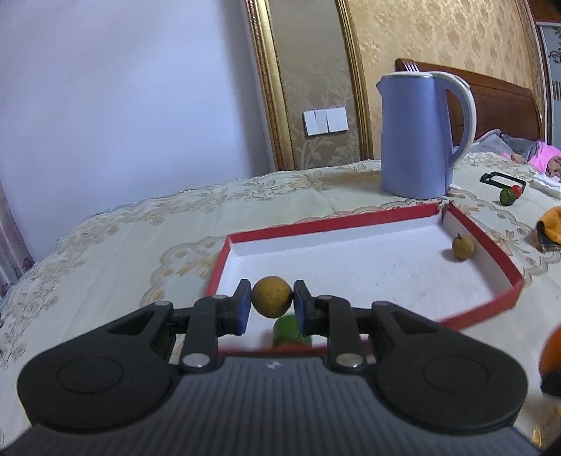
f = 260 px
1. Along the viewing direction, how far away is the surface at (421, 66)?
0.885 meters
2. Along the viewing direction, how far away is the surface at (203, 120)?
0.869 meters
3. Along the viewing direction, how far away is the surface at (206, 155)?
0.918 meters
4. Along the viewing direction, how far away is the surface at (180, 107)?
0.828 meters
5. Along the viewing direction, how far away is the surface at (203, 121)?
0.870 meters
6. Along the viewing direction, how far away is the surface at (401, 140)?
0.402 meters
